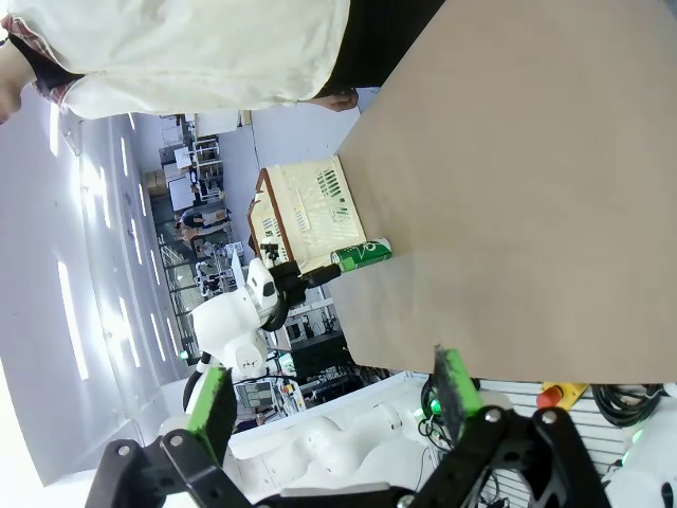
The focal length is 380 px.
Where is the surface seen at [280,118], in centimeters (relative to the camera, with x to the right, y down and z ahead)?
(-61.5, -150.9, 382.4)

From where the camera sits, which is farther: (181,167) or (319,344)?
(181,167)

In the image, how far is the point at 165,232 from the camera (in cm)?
525.9

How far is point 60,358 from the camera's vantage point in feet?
7.997

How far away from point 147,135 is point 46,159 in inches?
99.89

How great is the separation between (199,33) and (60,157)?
150.35 inches

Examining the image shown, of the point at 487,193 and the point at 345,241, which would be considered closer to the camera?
the point at 487,193

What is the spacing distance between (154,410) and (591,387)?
206.71 inches

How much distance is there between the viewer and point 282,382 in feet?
10.784

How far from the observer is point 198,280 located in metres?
5.465

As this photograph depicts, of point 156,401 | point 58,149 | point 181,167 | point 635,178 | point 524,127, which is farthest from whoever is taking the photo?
point 181,167

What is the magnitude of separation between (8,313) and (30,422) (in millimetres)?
719

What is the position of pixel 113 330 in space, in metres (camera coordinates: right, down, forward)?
(-2.678, 0.824, 3.966)

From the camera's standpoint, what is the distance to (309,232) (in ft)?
2.974

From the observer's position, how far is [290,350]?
303.6cm

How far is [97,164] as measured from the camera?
4.387 metres

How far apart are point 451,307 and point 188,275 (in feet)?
17.367

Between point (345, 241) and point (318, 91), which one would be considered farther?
point (345, 241)

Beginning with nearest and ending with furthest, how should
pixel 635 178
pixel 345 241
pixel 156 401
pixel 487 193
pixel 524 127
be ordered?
pixel 635 178, pixel 524 127, pixel 487 193, pixel 345 241, pixel 156 401

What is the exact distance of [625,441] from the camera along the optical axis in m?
0.492

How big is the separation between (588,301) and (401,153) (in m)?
0.446

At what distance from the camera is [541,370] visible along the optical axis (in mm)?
525

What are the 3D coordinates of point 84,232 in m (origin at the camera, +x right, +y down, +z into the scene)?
(-2.882, -0.327, 3.664)
